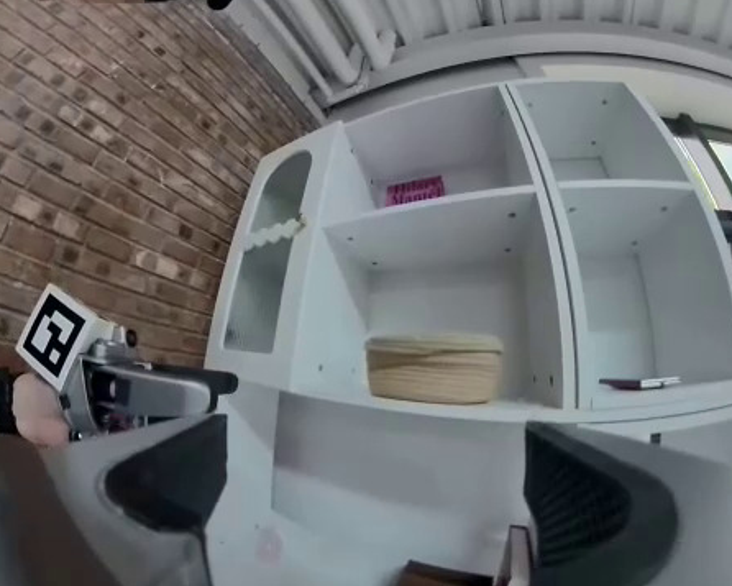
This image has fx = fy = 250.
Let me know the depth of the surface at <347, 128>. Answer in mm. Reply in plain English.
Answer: The surface at <347, 128> sits 583 millimeters from the camera.
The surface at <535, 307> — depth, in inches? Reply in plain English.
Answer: The estimated depth of the surface at <535, 307> from the camera is 15.5 inches.
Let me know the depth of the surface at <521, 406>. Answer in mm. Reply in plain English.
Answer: The depth of the surface at <521, 406> is 284 millimeters.
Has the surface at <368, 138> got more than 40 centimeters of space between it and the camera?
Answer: Yes.
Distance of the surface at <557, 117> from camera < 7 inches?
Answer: No.
